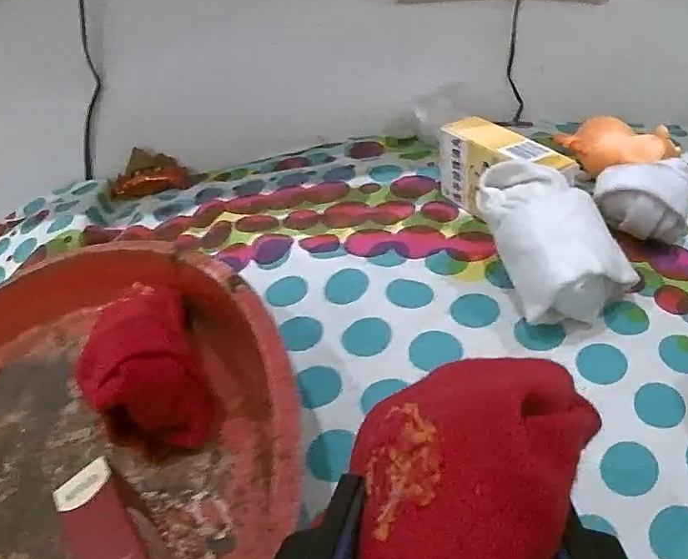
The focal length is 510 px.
closest to lens, point (x=94, y=452) or point (x=398, y=44) ... point (x=94, y=452)
point (x=536, y=158) depth estimate (centimeters) ... 26.0
distance camera to point (x=238, y=160) (centimeters) ... 44.5
point (x=468, y=99) camera distance (centimeters) ... 40.9
